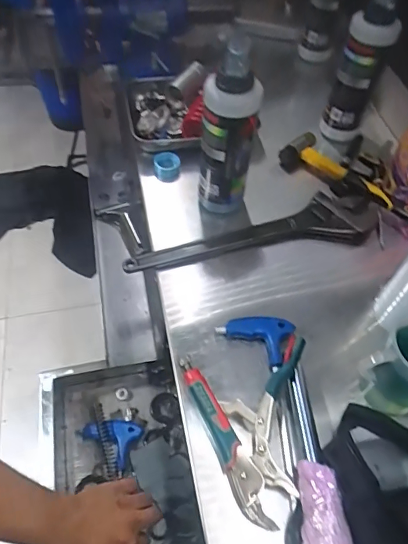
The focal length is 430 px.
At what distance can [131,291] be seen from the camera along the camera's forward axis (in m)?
0.80

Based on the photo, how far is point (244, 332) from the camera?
62.4 centimetres

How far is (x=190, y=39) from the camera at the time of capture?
3.325 ft

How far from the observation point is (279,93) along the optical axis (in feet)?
4.18

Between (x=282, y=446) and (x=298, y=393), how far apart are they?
71 mm

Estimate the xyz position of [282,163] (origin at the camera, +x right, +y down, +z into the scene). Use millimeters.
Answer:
(157, -217, 862)

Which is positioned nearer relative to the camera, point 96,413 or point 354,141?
point 96,413

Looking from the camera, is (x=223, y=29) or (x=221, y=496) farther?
(x=223, y=29)

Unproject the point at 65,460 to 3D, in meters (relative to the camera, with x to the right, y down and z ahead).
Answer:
(-0.228, 0.311, 0.711)

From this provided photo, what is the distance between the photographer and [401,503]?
0.48m

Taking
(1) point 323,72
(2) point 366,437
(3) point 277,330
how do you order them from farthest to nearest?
(1) point 323,72, (3) point 277,330, (2) point 366,437

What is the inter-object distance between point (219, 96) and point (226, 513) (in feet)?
1.88

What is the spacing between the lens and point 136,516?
569mm

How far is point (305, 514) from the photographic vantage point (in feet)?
1.57

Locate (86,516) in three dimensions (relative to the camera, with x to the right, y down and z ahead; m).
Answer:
(-0.139, 0.291, 0.511)

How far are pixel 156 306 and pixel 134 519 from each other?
332mm

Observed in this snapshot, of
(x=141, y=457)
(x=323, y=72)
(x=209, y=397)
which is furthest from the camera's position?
(x=323, y=72)

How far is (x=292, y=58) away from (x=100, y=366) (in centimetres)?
95.0

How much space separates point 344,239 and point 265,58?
62.7 centimetres

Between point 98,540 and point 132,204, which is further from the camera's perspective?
point 132,204

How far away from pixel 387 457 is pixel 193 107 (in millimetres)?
686

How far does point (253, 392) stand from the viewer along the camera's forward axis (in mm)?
598

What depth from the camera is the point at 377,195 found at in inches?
30.74
